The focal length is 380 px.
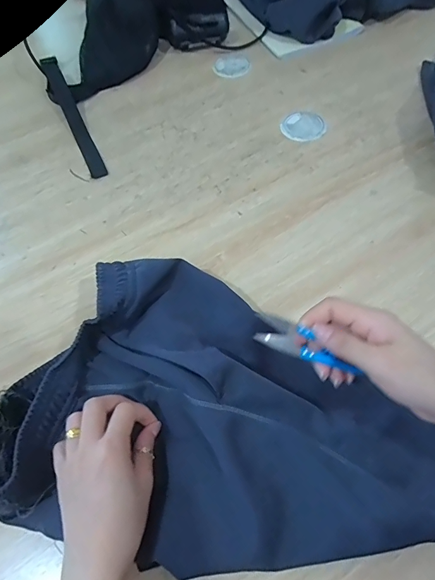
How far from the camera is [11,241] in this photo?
1.622ft

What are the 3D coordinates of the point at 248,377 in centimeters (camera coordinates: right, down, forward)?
(2.8, 8.0, 35.0)

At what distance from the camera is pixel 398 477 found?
1.042 feet

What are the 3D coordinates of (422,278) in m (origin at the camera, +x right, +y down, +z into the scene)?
(0.233, -0.013, 0.435)

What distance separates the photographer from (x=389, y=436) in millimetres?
339

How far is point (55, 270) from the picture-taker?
0.469 meters

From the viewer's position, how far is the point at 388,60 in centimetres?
62.9

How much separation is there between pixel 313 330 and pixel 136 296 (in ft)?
0.566

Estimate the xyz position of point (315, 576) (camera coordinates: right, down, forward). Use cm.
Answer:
(7.8, 23.0, 30.9)

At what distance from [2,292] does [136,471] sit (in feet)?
0.935

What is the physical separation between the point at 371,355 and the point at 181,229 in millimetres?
292

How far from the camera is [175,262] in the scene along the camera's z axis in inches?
15.81

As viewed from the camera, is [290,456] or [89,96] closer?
[290,456]

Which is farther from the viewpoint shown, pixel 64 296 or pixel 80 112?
pixel 80 112

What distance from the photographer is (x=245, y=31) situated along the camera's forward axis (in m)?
0.704

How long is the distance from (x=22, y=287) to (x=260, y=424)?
325 mm

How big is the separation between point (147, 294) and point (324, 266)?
0.211 m

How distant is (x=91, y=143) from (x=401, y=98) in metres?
0.482

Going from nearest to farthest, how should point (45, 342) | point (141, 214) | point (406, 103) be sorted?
point (45, 342) < point (141, 214) < point (406, 103)

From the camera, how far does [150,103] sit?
2.035 ft

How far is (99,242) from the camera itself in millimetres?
485

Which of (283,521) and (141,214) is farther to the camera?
(141,214)

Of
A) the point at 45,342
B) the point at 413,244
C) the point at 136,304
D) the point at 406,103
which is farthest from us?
the point at 406,103
